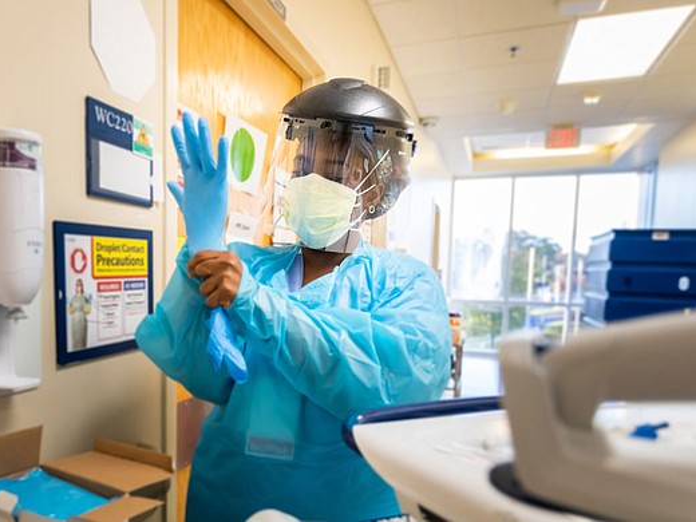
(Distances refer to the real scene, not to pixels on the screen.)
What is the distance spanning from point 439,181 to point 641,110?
1961mm

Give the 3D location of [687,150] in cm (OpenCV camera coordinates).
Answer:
(331, -108, 412)

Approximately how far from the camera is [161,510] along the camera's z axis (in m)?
0.93

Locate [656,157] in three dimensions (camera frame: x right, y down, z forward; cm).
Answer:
(369, -124, 504)

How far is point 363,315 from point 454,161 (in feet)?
16.7

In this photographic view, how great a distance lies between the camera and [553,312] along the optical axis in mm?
5974

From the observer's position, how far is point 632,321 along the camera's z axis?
25 cm

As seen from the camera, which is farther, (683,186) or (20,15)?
(683,186)

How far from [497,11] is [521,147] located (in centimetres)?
365

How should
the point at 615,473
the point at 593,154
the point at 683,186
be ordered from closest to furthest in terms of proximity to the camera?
the point at 615,473
the point at 683,186
the point at 593,154

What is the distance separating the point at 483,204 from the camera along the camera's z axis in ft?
20.5

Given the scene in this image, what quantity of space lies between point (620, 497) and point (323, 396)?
487 millimetres

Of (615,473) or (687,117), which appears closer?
(615,473)

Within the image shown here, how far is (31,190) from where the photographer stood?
568mm

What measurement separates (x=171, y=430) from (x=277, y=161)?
0.70 meters

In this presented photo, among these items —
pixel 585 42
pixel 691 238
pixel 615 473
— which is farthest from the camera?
pixel 691 238

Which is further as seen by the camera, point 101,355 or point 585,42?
point 585,42

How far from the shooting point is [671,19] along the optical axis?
2.28 metres

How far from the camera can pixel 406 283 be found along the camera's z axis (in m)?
0.82

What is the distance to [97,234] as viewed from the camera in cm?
75

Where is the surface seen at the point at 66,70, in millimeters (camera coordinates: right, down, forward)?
(-474, -321, 679)

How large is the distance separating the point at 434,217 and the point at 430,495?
4.49 metres

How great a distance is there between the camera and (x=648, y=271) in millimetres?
3638
